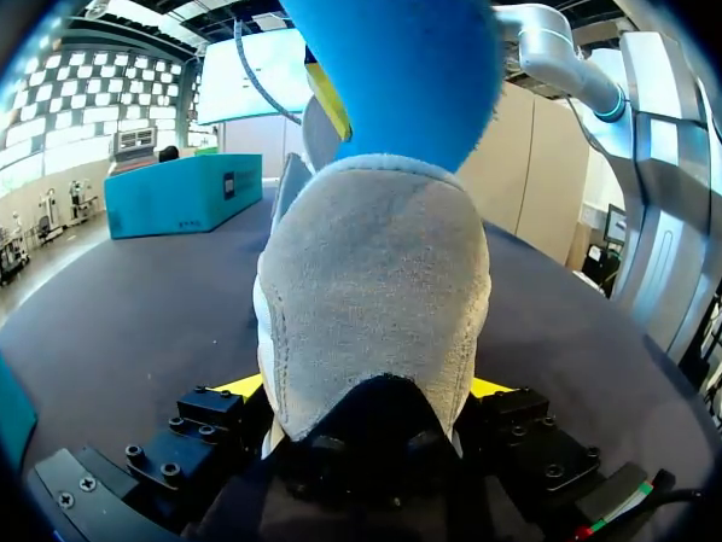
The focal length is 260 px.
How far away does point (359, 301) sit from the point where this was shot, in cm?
Approximately 6.3 centimeters.
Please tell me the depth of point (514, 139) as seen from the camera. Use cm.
It's about 185.0 centimeters away.
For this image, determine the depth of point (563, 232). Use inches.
It's roughly 85.2 inches from the lens.
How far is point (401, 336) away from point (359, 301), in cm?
1.4 centimeters
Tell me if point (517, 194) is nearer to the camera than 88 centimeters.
Nope
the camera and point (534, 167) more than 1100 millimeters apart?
Yep
